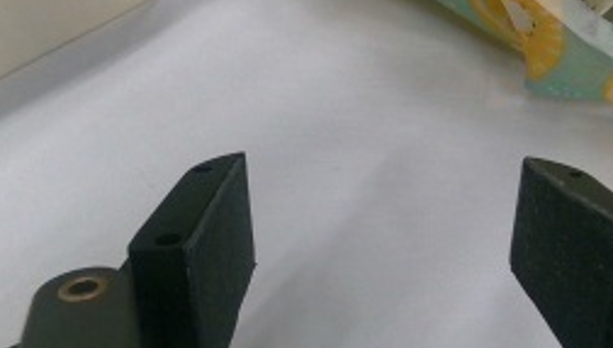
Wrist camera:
- Range to the surface at column 477, row 266?
A: 25.6 cm
B: 14.8 cm
- B
- Between the surface at column 166, row 307 and the surface at column 200, row 64, which is at greater depth?
A: the surface at column 166, row 307
B: the surface at column 200, row 64
- B
- The surface at column 589, row 256 or the surface at column 465, row 344, which one's closer?
A: the surface at column 589, row 256
B: the surface at column 465, row 344
- A
- What's the depth of the surface at column 54, row 45 in this frame?
A: 8.2 cm
B: 17.2 cm
C: 35.9 cm
- B
- What's the distance from my viewpoint to the surface at column 149, row 242?
A: 16.5 cm
B: 7.6 cm
- B
- The surface at column 149, row 242 to the surface at column 200, row 64, how far?
A: 39.4 cm
B: 6.0 cm
C: 11.3 cm
D: 21.1 cm
- C
